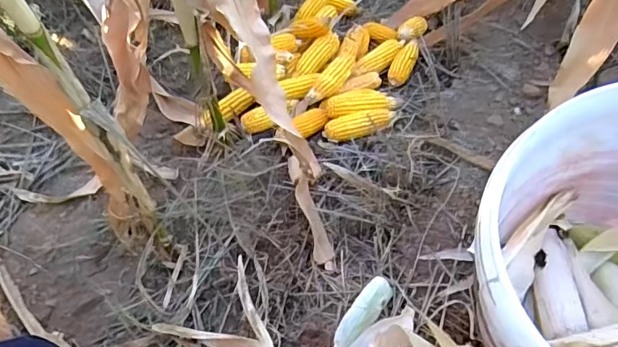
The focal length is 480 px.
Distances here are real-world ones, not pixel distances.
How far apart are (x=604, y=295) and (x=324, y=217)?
427mm

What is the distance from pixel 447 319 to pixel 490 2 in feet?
2.371

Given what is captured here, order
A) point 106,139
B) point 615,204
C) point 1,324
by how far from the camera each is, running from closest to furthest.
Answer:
point 1,324 → point 106,139 → point 615,204

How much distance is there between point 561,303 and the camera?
61.0 centimetres

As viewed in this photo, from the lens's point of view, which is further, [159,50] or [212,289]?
[159,50]

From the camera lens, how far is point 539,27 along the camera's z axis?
3.903ft

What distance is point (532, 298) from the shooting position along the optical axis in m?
0.649

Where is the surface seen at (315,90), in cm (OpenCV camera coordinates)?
(1.3, -18.1, 104.0)

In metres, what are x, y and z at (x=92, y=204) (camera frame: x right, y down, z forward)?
(-0.414, 0.060, 0.922)

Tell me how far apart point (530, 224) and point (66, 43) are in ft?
3.638

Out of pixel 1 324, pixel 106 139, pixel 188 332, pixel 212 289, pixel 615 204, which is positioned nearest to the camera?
pixel 1 324

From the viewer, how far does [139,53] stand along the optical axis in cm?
78.3

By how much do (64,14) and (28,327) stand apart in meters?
0.860

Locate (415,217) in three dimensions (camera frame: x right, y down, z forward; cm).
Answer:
(18.4, 7.7, 83.4)

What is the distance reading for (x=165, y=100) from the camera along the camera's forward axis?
1102 mm

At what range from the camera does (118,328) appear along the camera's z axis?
0.810 meters

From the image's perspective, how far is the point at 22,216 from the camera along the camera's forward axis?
917mm

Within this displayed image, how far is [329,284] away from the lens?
2.534ft

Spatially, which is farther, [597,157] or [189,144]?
[189,144]

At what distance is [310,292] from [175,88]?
24.79 inches

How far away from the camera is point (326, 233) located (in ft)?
2.696

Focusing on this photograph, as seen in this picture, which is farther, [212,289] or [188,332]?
[212,289]

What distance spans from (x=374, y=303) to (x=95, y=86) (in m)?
0.773
